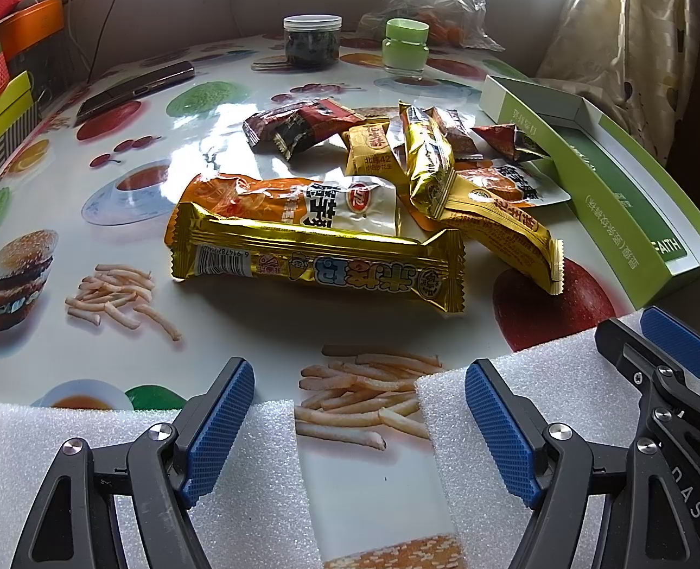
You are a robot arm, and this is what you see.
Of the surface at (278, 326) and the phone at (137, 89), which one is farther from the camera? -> The phone at (137, 89).
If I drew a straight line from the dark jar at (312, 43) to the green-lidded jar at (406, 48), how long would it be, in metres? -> About 0.109 metres.
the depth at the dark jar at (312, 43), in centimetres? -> About 31.2 centimetres.
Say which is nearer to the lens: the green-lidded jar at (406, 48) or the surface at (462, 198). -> The surface at (462, 198).
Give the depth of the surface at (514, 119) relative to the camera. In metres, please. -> About 0.232 metres.
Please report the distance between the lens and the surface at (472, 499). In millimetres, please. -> About 93 millimetres.
